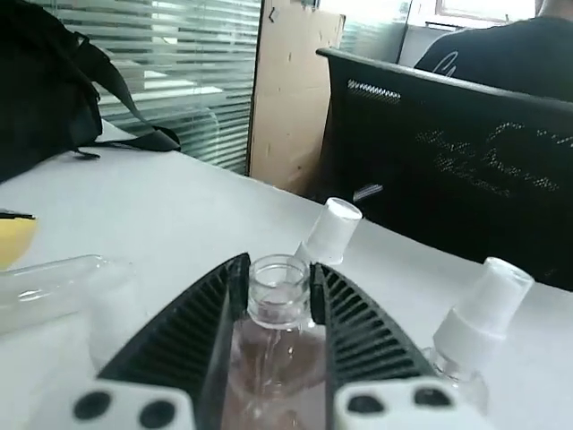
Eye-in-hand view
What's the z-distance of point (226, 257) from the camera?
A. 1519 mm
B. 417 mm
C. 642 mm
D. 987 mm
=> B
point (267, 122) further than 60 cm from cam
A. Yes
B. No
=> A
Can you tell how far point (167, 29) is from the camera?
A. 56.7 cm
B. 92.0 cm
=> B
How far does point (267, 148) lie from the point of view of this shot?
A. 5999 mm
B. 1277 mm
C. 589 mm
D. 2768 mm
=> B
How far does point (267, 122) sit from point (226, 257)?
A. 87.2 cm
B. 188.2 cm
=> A
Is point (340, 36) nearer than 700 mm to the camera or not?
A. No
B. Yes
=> A
